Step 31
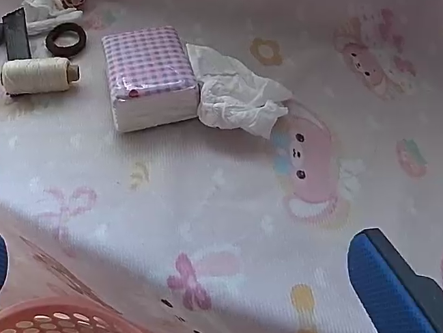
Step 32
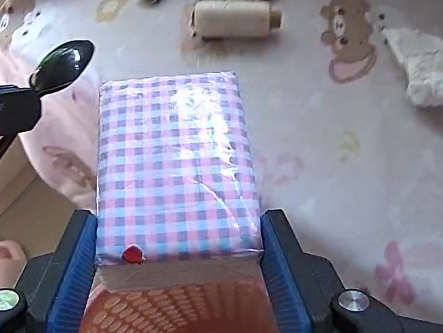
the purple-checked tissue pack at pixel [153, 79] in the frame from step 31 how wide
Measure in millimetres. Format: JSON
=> {"result_mm": 52}
